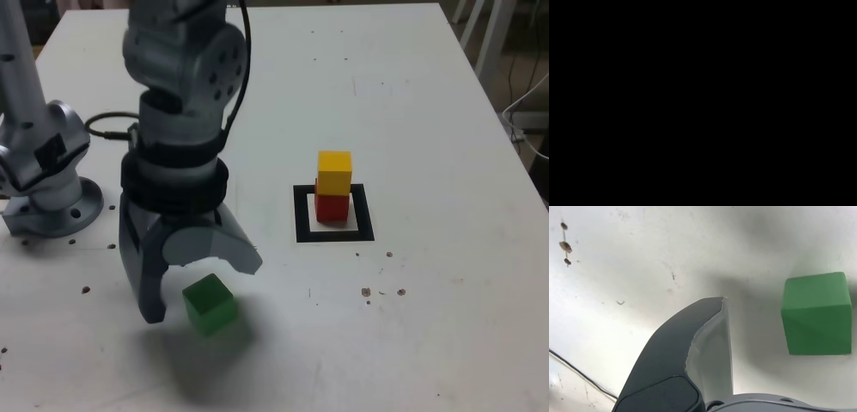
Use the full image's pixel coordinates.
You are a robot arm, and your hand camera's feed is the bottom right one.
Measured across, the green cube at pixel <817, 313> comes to 3.9 cm.
